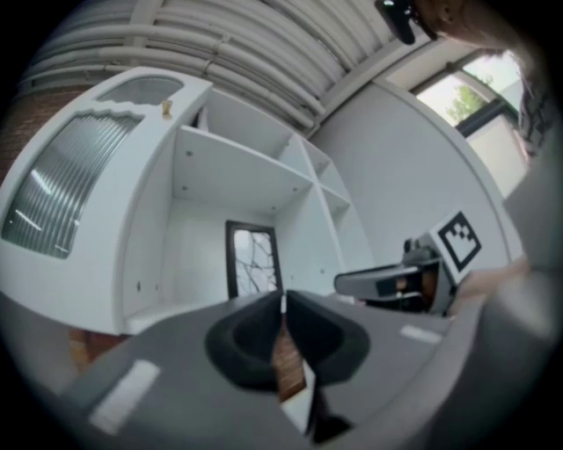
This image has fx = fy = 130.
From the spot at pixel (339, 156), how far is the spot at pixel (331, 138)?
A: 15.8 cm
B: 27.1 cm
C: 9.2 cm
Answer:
B: 27.1 cm
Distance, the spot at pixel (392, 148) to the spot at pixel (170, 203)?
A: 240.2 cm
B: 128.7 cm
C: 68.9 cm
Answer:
B: 128.7 cm
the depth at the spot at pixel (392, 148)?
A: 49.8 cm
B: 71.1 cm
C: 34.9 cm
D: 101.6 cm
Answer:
B: 71.1 cm
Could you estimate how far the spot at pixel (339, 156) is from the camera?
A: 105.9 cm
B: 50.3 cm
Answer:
A: 105.9 cm
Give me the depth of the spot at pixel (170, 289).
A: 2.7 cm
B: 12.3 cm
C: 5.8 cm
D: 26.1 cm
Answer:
D: 26.1 cm
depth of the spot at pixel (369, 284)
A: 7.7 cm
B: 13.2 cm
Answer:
B: 13.2 cm
